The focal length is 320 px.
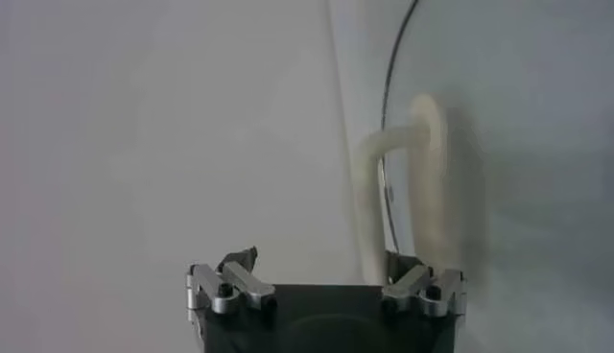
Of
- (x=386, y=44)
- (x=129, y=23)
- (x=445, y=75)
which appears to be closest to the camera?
(x=445, y=75)

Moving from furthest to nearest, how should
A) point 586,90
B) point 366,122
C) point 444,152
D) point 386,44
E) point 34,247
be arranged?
point 34,247 > point 366,122 > point 386,44 > point 444,152 > point 586,90

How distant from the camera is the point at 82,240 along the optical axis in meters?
0.527

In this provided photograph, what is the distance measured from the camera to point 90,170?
1.686 ft

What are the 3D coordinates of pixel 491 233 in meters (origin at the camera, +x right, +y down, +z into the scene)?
(0.103, 0.031, 0.176)

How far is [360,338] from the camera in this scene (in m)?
0.128

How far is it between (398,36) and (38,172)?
587 millimetres

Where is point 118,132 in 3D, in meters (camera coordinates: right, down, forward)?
(-0.309, -0.074, 0.509)

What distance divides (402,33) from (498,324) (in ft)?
0.697

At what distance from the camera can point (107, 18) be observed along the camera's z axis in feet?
1.599

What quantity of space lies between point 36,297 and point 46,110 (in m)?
0.319

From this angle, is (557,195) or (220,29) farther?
(220,29)

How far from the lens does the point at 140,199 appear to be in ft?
1.712

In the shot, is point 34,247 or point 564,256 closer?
point 564,256

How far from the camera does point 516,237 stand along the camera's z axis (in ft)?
0.521

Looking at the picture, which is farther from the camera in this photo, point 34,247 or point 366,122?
point 34,247

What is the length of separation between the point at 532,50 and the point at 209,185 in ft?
1.552

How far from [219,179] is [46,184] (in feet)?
0.936

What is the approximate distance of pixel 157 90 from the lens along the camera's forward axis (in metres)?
0.503

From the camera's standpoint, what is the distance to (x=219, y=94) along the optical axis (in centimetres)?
50.7

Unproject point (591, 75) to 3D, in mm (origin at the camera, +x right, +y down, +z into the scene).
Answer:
(101, -37, 112)

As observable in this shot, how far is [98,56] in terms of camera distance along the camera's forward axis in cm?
49.4

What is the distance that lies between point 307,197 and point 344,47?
23.8cm
